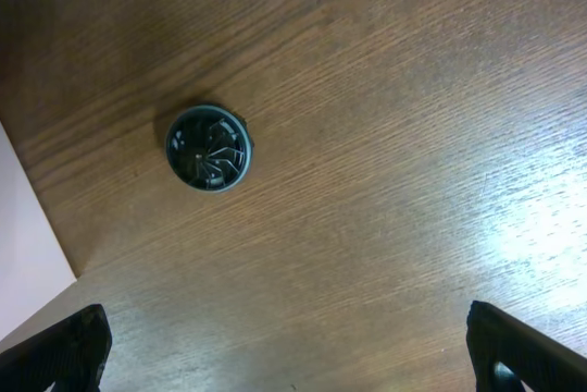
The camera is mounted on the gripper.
(1) Wider than 1 inch? I mean the dark round disc. Reply YES or NO.
Solution: YES
(2) Give me the depth of the dark round disc. A rough figure will do.
Solution: 8 inches
